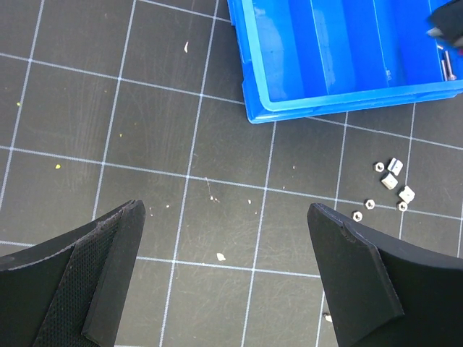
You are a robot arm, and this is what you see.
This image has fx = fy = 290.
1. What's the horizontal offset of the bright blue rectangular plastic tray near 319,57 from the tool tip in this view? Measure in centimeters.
To be in line with the bright blue rectangular plastic tray near 319,57, the fingertips should slide 11.0 cm to the right.
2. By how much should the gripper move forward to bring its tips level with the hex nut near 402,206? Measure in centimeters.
The hex nut near 402,206 lies ahead of the gripper tips, along the gripper axis, by 14.7 cm.
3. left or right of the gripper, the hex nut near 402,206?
To bring the tool in line with the hex nut near 402,206, nudge it right.
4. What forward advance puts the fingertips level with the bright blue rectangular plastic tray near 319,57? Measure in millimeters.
Only counting the approach direction, the bright blue rectangular plastic tray near 319,57 is forward of the fingertip plane by 244 mm.
